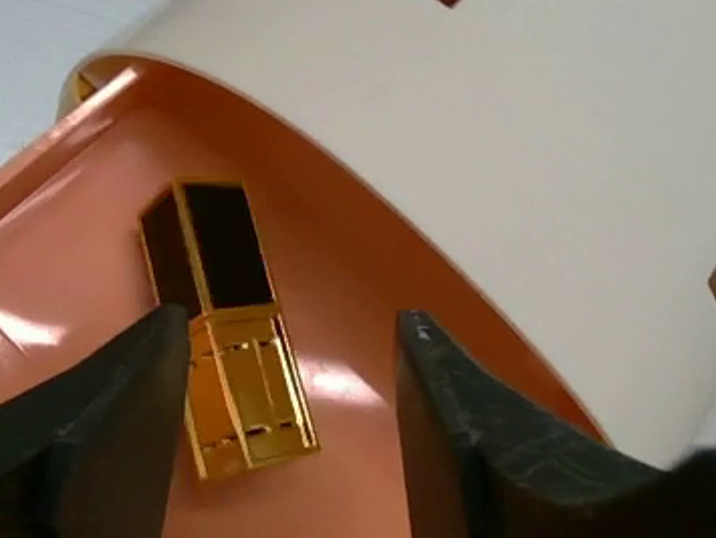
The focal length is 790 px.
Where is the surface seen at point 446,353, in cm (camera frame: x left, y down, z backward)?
(-1.3, 1.2, -11.8)

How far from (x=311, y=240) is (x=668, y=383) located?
0.104 metres

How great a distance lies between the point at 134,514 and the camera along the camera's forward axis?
11.2 cm

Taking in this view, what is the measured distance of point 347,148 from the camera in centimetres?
17.2

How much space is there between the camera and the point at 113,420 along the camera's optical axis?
0.100m

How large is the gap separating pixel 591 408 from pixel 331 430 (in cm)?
8.1

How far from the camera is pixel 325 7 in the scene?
0.191 metres

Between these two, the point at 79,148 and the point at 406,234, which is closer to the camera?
the point at 406,234

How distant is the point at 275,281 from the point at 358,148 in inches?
2.80

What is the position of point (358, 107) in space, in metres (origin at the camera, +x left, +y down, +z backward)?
(0.000, -0.036, -0.176)

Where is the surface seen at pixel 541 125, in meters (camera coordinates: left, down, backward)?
(-0.043, -0.034, -0.187)

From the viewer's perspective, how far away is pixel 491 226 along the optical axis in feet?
0.576

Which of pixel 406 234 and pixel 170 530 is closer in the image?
pixel 406 234

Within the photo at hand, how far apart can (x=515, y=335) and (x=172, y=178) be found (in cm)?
9.5

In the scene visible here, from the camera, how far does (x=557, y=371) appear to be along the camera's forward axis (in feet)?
0.580

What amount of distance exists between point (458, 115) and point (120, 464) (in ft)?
0.370

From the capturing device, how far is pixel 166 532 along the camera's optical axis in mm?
211

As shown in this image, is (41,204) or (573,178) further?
(41,204)

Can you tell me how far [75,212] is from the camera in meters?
0.215

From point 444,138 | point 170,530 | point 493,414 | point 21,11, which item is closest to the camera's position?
point 493,414

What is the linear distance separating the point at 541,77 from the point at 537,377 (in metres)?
0.072

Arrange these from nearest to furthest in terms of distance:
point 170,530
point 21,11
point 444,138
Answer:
1. point 444,138
2. point 170,530
3. point 21,11

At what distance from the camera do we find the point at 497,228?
0.578 ft
